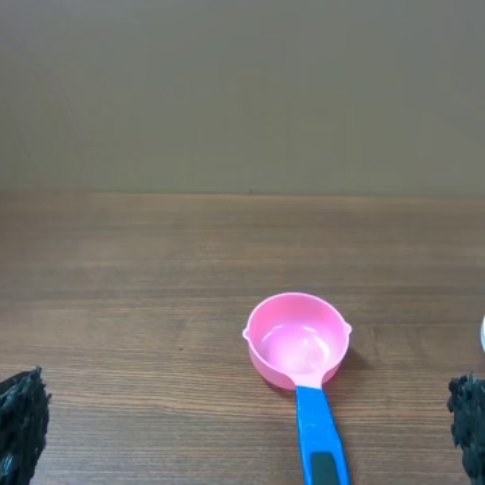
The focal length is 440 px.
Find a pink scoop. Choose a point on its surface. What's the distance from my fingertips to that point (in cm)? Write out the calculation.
Where the fingertips would meet: pixel (256, 398), depth ≈ 9.5 cm
Pink scoop: pixel (297, 330), depth ≈ 35.3 cm
Forward = object depth - fingertip depth = 35.3 - 9.5 = 25.8 cm
Right of the fingertips ≈ 3.0 cm
Down from the fingertips ≈ 3.6 cm
Total distance = √(forward² + right² + down²) = √(25.8² + 3.0² + 3.6²) = 26.2 cm
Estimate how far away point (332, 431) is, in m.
0.263
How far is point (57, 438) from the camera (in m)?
0.281
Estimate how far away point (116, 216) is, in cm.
56.5
